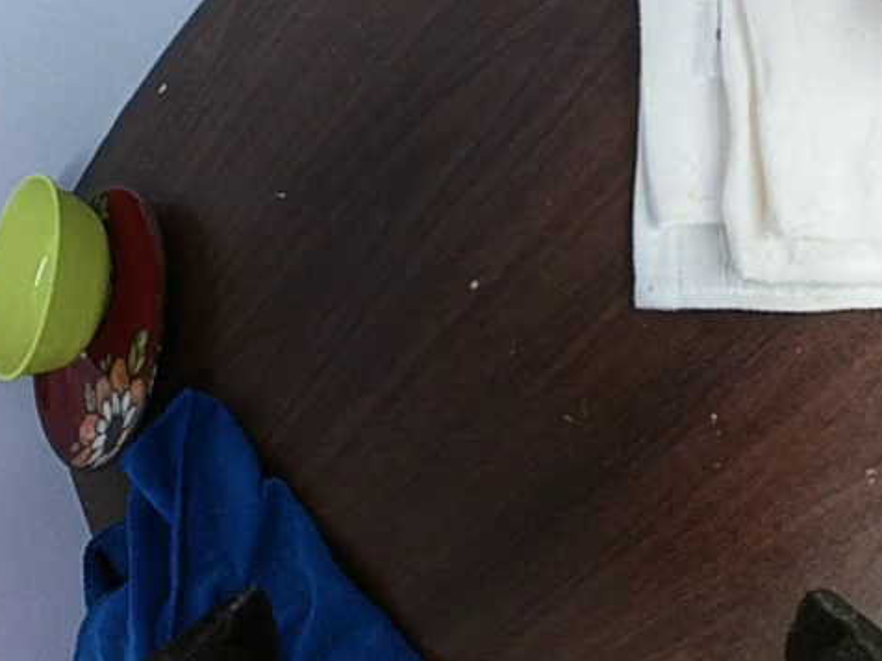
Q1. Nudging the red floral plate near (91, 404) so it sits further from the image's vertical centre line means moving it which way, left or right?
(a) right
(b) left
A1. (b) left

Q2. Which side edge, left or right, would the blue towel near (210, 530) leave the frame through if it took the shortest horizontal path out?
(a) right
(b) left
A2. (b) left

